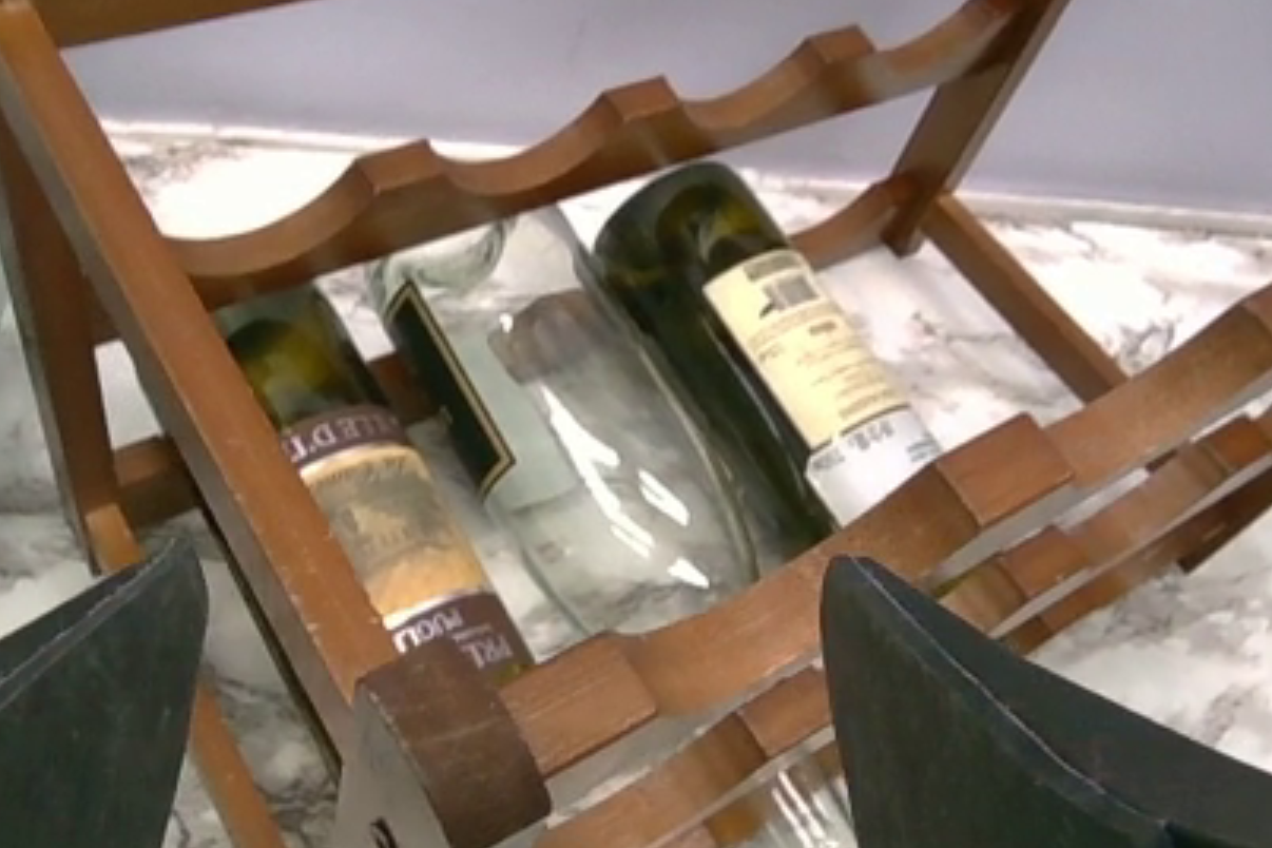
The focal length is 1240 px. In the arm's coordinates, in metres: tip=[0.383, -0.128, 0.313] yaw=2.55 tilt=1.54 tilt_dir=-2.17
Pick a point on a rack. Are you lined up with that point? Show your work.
Rack: pixel (469, 824)
Going straight down, the gripper lands at: (477, 681)
Error right in the picture ~ 0.001 m
Error up in the picture ~ -0.019 m
Picture right, in the arm's axes = (cos(yaw), sin(yaw)) = (cos(2.55), sin(2.55)) = (-0.830, 0.558)
Picture up, in the arm's axes = (-sin(yaw), cos(yaw)) = (-0.558, -0.830)
Move = error right * picture right + error up * picture up = 0.001 * (-0.830, 0.558) + (-0.019) * (-0.558, -0.830) = (0.010, 0.016) m
Target = tip + move = (0.383, -0.128) + (0.010, 0.016) = (0.393, -0.112) m
Length of the move = sqrt(0.010**2 + 0.016**2) = 0.019 m
Lined up (within 0.02 m)? 0.019 < 0.02, so yes
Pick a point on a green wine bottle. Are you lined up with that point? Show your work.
Green wine bottle: pixel (792, 393)
Going straight down, the gripper lands at: (477, 681)
Error right in the picture ~ 0.138 m
Error up in the picture ~ 0.220 m
Picture right, in the arm's axes = (cos(yaw), sin(yaw)) = (cos(2.55), sin(2.55)) = (-0.830, 0.558)
Picture up, in the arm's axes = (-sin(yaw), cos(yaw)) = (-0.558, -0.830)
Move = error right * picture right + error up * picture up = 0.138 * (-0.830, 0.558) + 0.220 * (-0.558, -0.830) = (-0.237, -0.106) m
Target = tip + move = (0.383, -0.128) + (-0.237, -0.106) = (0.146, -0.234) m
Length of the move = sqrt((-0.237)**2 + (-0.106)**2) = 0.260 m
Lined up (within 0.02 m)? 0.260 >= 0.02, so no
